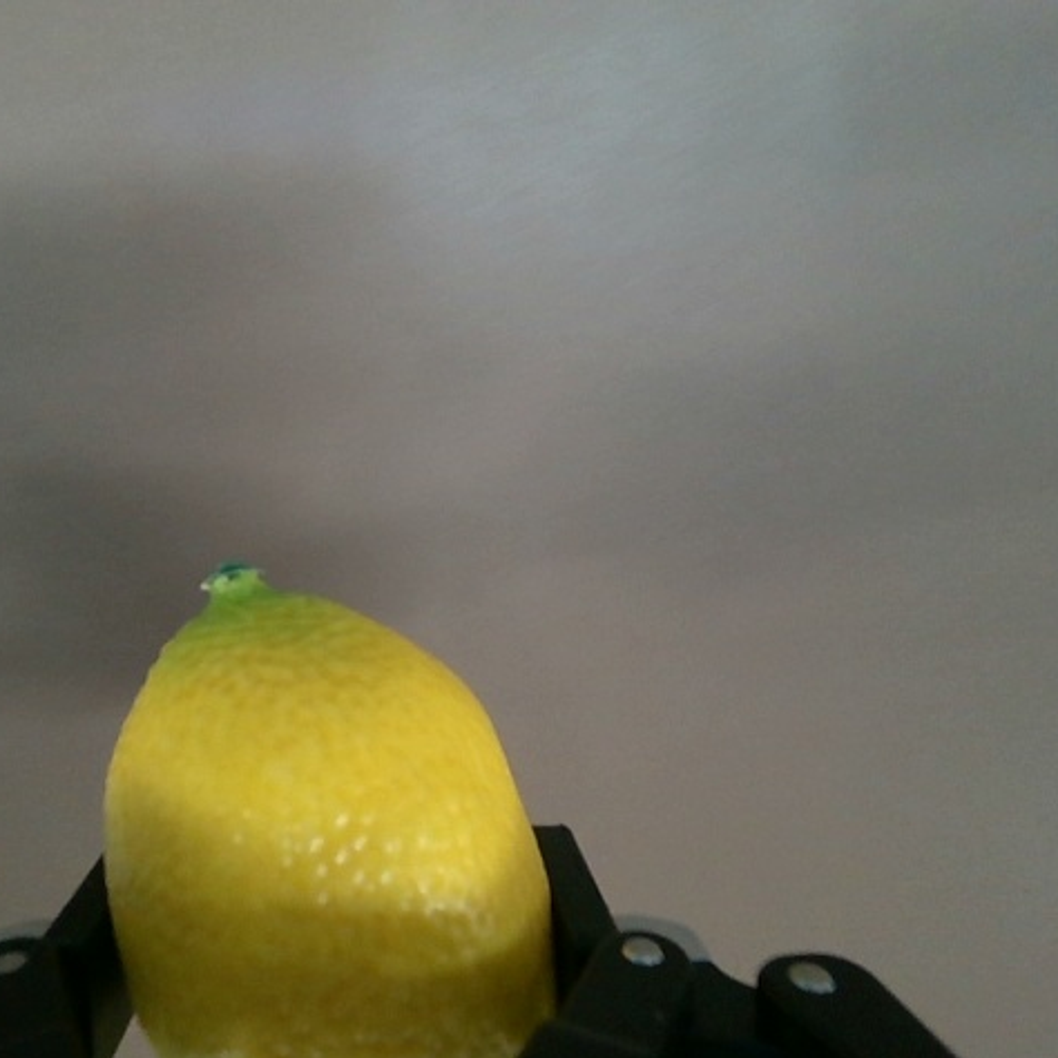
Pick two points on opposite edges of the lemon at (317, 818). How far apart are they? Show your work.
Actual size: about 5.8 cm
Opposite edges: (106, 818), (525, 818)
Size in the image = 525 - 106 = 419 px
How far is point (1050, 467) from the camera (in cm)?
29.3
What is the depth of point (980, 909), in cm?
36.5
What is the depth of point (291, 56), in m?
0.23
